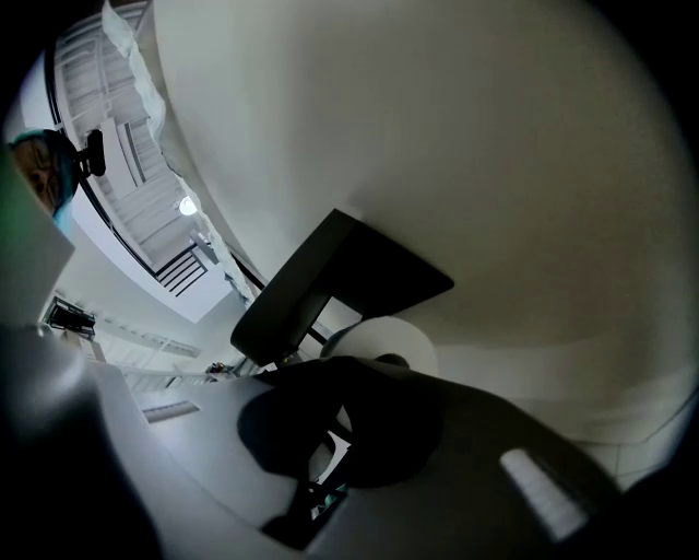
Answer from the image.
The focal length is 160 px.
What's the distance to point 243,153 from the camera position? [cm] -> Roughly 12.3 cm.
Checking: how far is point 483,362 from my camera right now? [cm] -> Roughly 14.7 cm.
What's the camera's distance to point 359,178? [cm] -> Roughly 8.6 cm.
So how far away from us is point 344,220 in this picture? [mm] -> Roughly 103 mm.
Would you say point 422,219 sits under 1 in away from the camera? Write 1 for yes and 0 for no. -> 0
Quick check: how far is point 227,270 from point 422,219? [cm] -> Roughly 117.4 cm.
